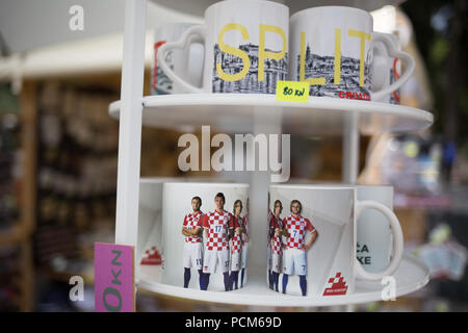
the white mug near column 322, row 239 distance from viewpoint (cm) = 57.8
estimated width of the pink price tag near column 113, row 278 (cm) = 3.4
the shelf of display stand near column 275, row 112 tip-to-tip length (cm) = 30.4
distance between the pink price tag near column 113, row 278 and the white mug near column 322, row 239 (cm) = 18.9
